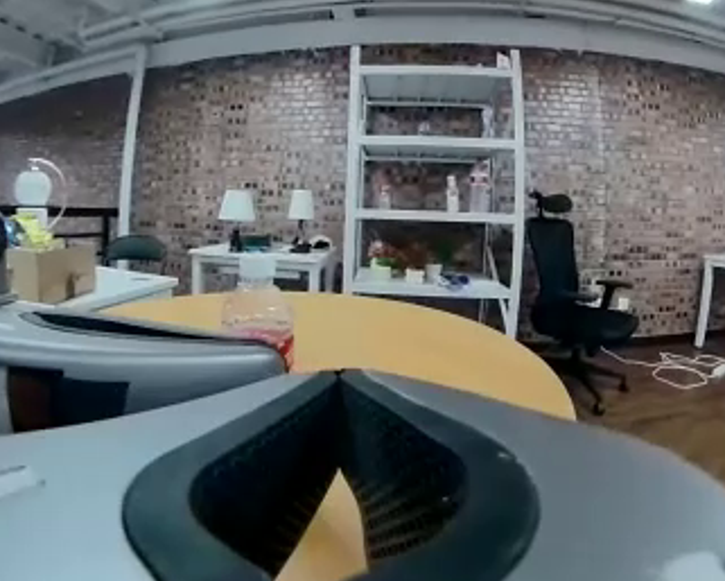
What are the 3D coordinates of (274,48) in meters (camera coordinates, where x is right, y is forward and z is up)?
(-0.715, 2.239, 1.934)

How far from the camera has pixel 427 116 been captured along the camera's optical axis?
225.6 centimetres

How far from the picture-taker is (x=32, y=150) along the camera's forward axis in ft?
8.754

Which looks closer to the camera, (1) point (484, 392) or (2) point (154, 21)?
(1) point (484, 392)

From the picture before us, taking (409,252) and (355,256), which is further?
(355,256)

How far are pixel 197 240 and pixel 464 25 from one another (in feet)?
9.172

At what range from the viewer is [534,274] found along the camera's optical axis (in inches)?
95.47

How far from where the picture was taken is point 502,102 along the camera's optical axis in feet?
6.990

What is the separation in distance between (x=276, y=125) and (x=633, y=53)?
300.7 centimetres

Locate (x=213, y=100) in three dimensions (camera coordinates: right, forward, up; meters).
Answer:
(-1.270, 2.398, 1.554)

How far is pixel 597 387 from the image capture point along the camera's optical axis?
1.914 m

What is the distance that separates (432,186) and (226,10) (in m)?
2.086

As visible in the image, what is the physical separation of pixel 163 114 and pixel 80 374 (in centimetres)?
328.9

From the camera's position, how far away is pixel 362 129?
2.223m

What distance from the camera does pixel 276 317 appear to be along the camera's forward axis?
0.894 feet

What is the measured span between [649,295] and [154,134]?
4.406 metres

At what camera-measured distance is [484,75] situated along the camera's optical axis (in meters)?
1.616

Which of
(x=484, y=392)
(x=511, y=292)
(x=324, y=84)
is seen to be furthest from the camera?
(x=324, y=84)

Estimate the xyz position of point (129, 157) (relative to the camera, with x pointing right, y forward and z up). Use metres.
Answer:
(-2.063, 2.445, 1.079)

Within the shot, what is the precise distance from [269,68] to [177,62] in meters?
0.953

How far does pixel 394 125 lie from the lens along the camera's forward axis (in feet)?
7.528

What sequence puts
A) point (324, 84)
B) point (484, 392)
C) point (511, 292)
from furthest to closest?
point (324, 84)
point (511, 292)
point (484, 392)
